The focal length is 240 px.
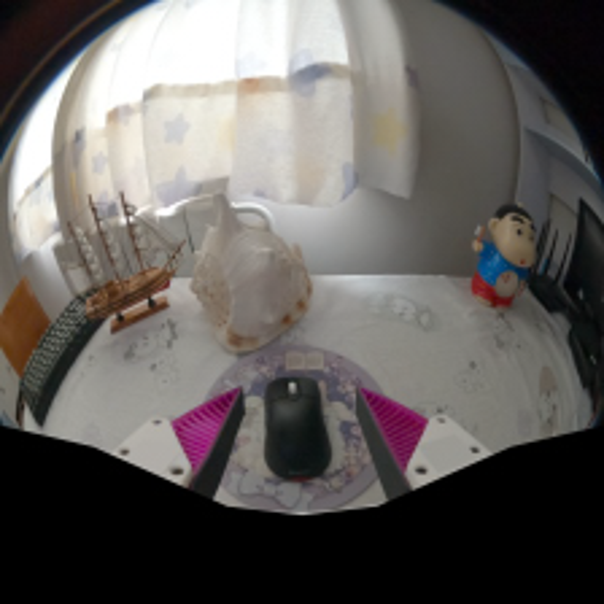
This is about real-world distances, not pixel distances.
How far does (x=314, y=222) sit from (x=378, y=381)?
50.1cm

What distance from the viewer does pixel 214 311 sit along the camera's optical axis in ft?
1.054

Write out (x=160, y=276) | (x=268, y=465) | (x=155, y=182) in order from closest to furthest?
(x=268, y=465) → (x=160, y=276) → (x=155, y=182)

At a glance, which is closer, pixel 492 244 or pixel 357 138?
pixel 492 244

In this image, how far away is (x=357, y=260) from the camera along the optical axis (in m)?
0.724

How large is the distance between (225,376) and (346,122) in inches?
19.51

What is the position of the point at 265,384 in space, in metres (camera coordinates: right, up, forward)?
(-0.045, -0.102, 0.276)

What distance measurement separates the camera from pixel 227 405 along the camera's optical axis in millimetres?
123

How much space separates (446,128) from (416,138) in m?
0.183

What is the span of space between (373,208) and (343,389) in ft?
1.726

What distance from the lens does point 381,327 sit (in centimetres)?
35.4

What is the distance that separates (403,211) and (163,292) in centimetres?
65.3

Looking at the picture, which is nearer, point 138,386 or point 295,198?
point 138,386

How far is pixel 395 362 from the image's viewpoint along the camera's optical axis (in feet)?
0.992

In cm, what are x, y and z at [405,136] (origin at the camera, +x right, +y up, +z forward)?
(23.1, 36.9, 39.1)

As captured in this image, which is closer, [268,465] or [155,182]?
[268,465]

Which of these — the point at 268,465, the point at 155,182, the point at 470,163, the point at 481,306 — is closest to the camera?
the point at 268,465

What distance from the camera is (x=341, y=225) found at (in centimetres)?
65.5

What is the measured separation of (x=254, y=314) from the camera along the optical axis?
0.972 feet

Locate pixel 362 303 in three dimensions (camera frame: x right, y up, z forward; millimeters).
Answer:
(104, -4, 398)

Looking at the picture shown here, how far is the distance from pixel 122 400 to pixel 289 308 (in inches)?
11.49

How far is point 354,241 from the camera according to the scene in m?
0.685

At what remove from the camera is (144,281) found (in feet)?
1.072
